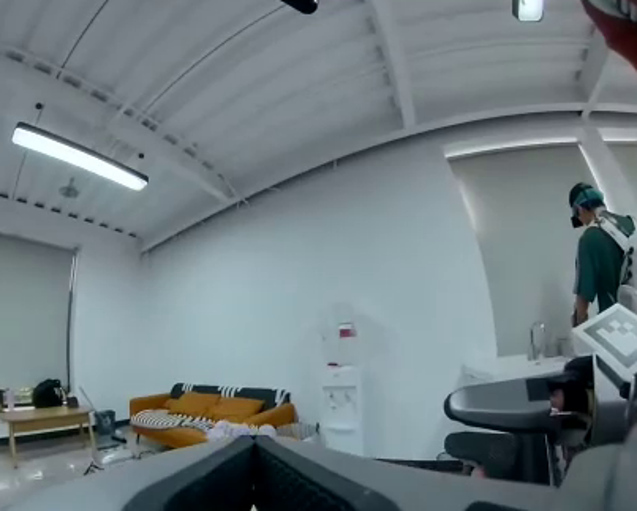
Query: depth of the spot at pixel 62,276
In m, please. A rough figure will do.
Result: 1.9m.
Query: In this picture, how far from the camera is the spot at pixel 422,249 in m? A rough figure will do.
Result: 1.9m.
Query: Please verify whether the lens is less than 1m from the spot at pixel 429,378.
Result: No.
